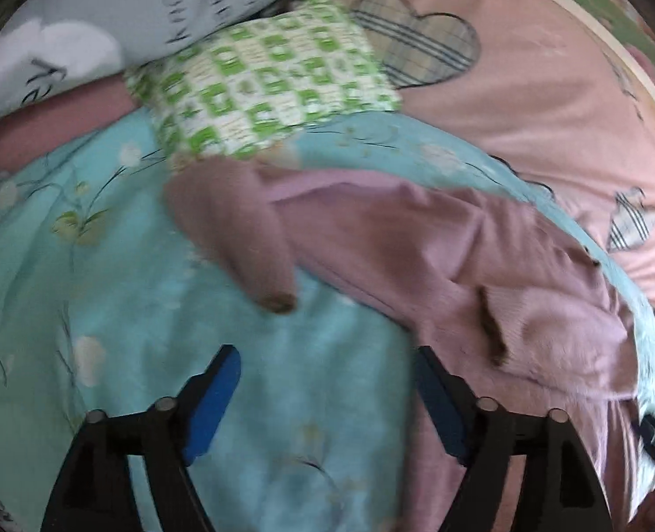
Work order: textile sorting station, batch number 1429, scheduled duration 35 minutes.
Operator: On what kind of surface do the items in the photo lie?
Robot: They lie on soft bedding with a light blue floral pattern.
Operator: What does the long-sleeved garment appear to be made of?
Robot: It appears to be made of a soft knitted fabric.
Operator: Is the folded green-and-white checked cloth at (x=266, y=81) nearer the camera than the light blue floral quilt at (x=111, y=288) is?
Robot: no
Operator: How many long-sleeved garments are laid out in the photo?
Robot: There is one long-sleeved garment.
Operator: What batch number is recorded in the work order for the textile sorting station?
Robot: The recorded batch number is 1429.
